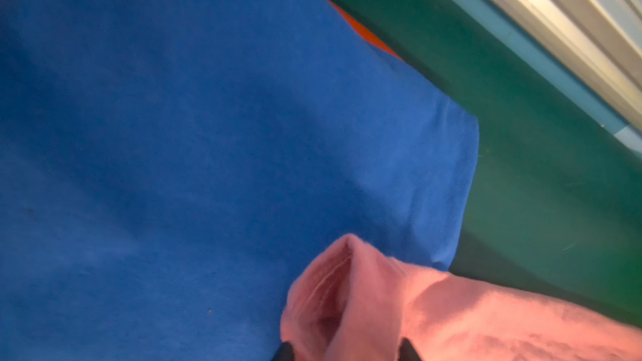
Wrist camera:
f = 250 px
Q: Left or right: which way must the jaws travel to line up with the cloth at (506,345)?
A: Right.
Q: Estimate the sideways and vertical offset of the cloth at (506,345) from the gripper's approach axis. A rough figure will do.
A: Right by 14 cm and down by 11 cm.
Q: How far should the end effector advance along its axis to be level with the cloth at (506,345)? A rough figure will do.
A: 7 cm.
